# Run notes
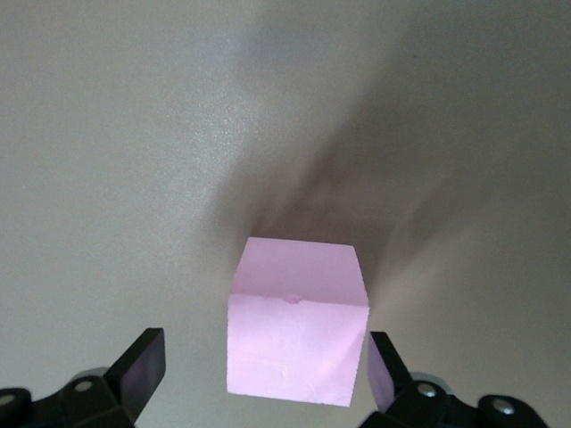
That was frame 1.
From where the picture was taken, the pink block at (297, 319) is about 15.2 centimeters away.
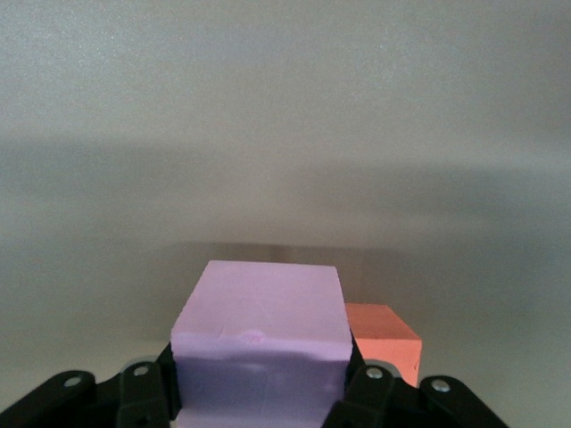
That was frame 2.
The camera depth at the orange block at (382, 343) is 18.2 centimeters.
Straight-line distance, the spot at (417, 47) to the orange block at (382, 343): 16.5 centimeters.
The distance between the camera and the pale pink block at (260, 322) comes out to 12.2 centimeters.
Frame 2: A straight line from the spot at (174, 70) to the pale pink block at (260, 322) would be 14.6 centimeters long.
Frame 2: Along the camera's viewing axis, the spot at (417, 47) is 19.4 centimeters out.
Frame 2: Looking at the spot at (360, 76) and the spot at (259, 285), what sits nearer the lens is the spot at (259, 285).
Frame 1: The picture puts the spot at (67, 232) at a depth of 20.8 centimeters.
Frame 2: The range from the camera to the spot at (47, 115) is 19.2 centimeters.
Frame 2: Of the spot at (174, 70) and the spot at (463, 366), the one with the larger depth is the spot at (463, 366).
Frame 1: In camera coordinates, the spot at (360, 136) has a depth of 17.8 centimeters.
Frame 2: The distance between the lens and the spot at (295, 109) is 20.0 centimeters.
